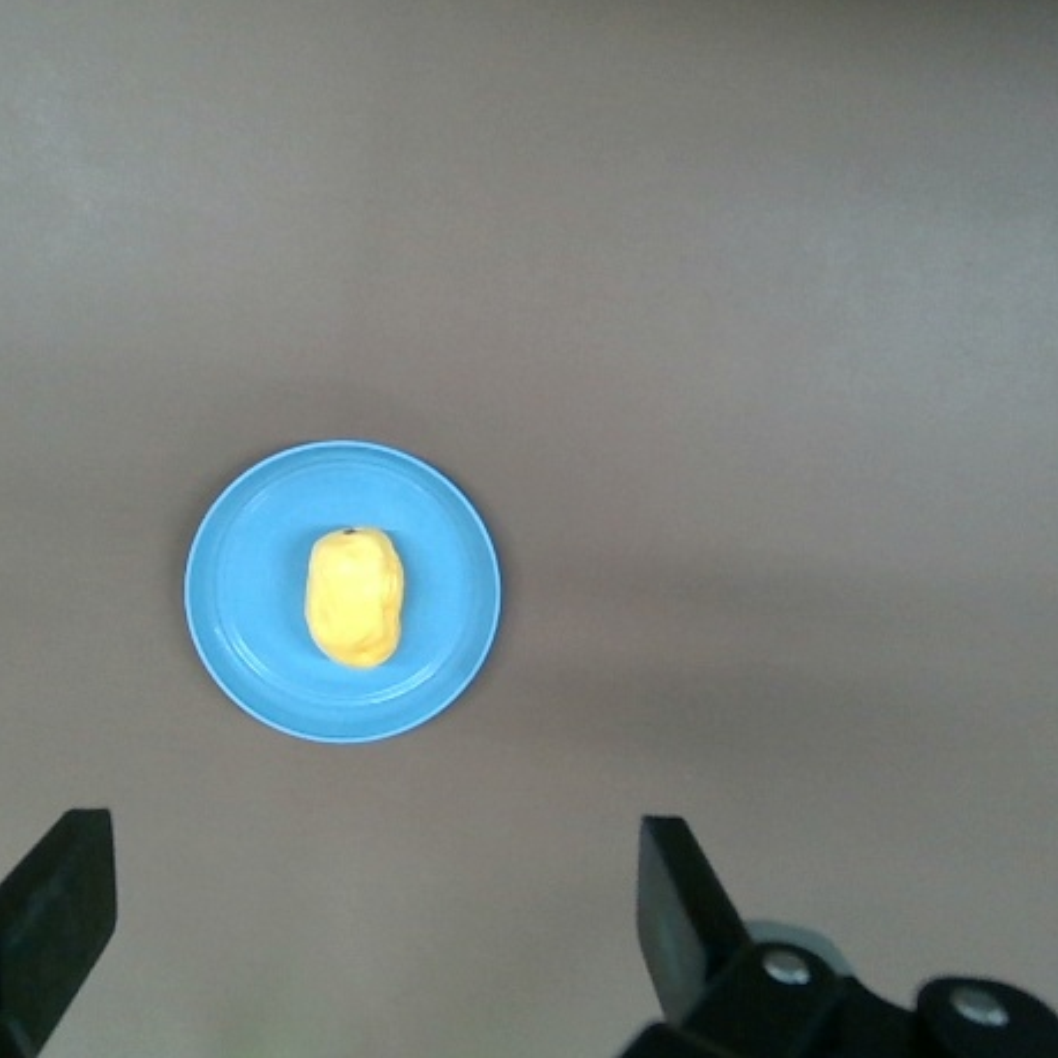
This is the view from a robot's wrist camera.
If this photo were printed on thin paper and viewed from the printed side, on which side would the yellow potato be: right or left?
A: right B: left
B: left

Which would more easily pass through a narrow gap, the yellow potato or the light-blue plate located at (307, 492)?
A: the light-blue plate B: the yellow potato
B: the yellow potato

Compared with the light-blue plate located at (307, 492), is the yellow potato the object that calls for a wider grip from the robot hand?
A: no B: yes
A: no

